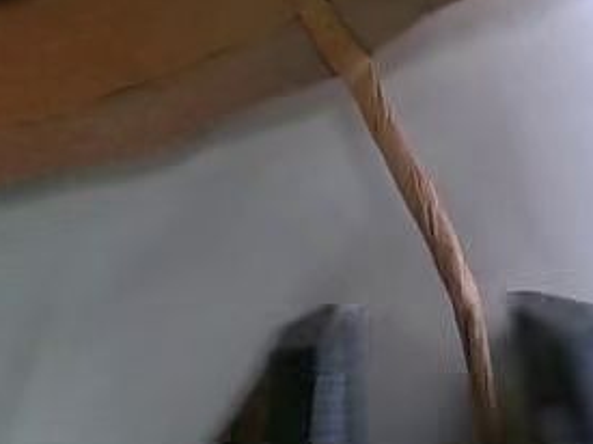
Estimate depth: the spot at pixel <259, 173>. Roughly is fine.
0.13 m
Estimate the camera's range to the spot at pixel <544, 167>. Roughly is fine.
0.12 m
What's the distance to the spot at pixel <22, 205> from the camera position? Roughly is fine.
0.12 m
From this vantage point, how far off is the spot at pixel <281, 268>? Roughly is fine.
0.12 m
